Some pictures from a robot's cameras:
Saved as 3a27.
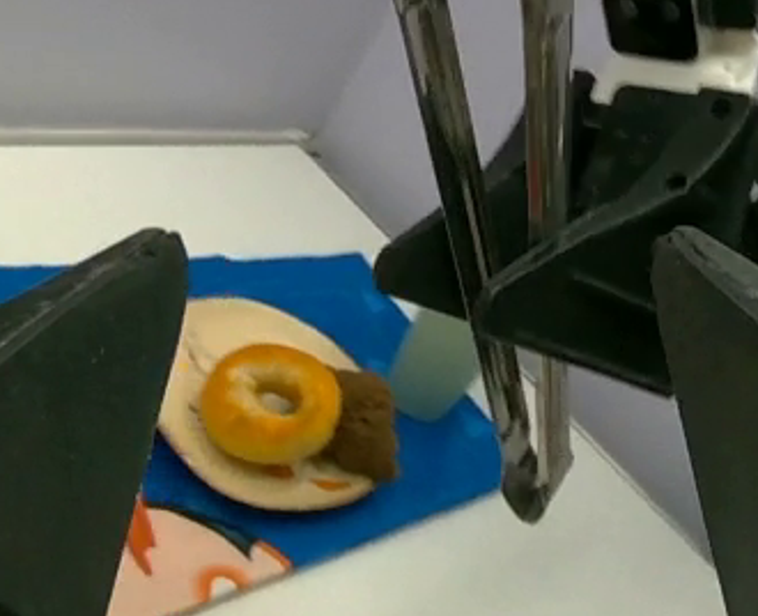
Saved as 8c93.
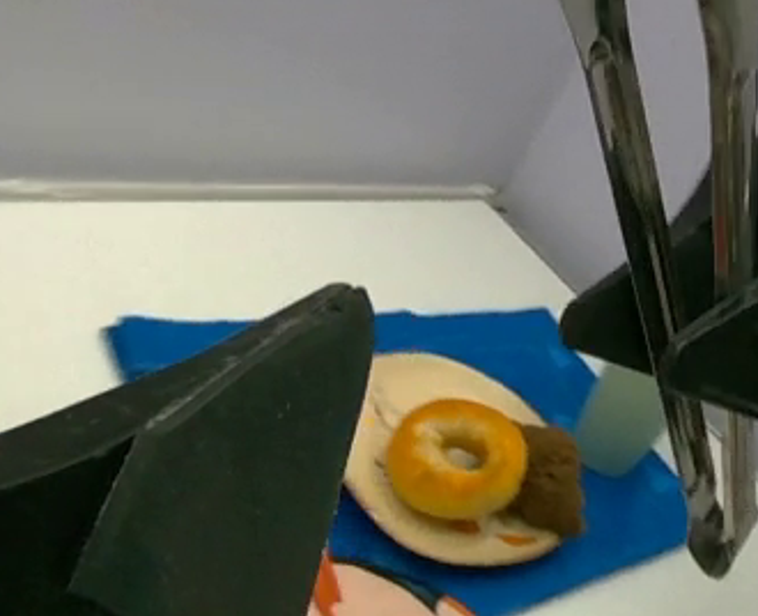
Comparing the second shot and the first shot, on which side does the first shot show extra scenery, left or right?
right
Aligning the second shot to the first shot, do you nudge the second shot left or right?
left
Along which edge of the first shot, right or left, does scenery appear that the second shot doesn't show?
right
